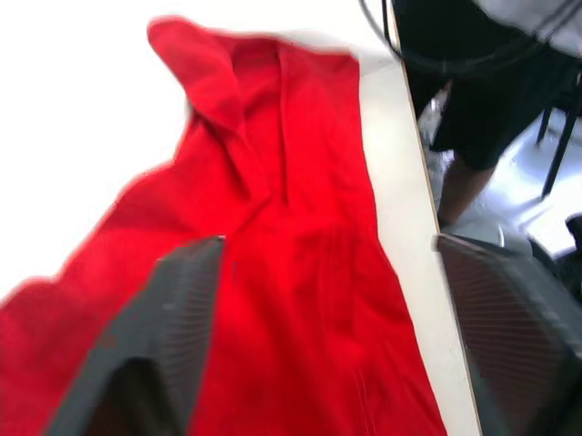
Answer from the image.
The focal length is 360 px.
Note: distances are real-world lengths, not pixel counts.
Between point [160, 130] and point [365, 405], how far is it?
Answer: 233mm
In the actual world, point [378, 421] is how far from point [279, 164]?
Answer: 172mm
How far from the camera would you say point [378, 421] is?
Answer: 158mm
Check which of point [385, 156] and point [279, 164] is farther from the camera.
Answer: Point [385, 156]
